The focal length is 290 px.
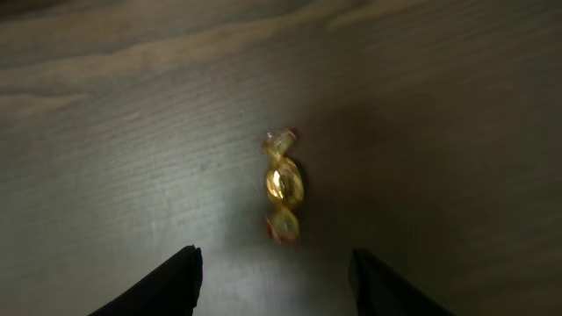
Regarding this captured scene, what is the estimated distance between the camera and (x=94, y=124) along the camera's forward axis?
157 millimetres

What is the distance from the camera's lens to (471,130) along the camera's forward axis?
0.156 meters

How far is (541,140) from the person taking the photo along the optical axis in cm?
15.6

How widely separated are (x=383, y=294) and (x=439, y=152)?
111mm

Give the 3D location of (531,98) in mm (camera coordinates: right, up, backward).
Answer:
(138, 34, -156)

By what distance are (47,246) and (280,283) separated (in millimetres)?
130

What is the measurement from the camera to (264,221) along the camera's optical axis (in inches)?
6.16

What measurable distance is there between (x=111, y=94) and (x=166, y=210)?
7.0cm

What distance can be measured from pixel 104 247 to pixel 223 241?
66 millimetres

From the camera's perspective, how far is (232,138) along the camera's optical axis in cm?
15.6

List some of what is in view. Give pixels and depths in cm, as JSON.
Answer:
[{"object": "gold candy", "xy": [283, 184], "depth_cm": 14.4}]

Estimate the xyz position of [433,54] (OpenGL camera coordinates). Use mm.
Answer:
(84, 58, -156)

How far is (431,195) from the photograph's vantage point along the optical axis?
156 millimetres

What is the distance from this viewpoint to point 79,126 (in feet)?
0.514

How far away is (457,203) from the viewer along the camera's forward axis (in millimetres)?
156
